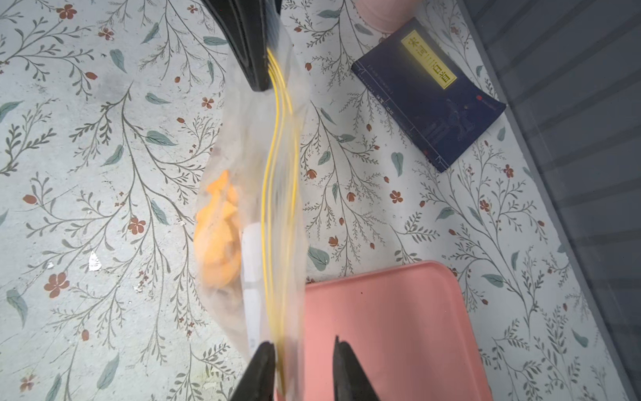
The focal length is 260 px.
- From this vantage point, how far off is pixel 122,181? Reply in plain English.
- Pixel 122,181 appears at a camera distance of 0.248 m.
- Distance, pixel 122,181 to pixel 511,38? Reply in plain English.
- The distance separating pixel 122,181 and pixel 511,38 is roughly 0.584 m.
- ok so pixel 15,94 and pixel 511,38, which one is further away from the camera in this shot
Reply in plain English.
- Looking at pixel 15,94 and pixel 511,38, the one further back is pixel 511,38.
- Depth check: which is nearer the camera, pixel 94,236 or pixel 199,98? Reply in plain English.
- Out of pixel 94,236 and pixel 199,98, closest to the camera is pixel 94,236.
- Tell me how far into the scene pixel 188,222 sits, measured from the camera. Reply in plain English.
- Pixel 188,222 is at a depth of 0.254 m.
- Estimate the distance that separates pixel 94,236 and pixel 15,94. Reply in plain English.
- A string stretched from pixel 94,236 to pixel 15,94 would measure 0.156 m.
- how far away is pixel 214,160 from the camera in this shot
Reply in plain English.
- The distance from the camera to pixel 214,160 is 0.274 m.
